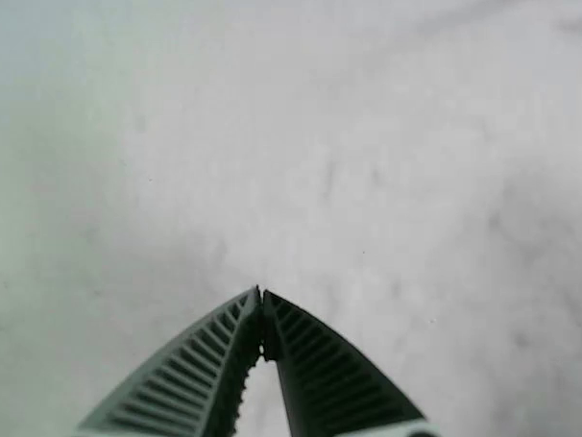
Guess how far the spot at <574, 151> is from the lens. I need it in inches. Approximately 6.3 in.
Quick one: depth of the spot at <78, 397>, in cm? Approximately 15.7 cm.
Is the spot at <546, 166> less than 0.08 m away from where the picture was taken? No.
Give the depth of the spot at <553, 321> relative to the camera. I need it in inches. Approximately 6.0 in.
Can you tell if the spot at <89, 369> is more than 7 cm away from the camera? Yes.
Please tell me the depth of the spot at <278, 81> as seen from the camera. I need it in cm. Approximately 16.9 cm.
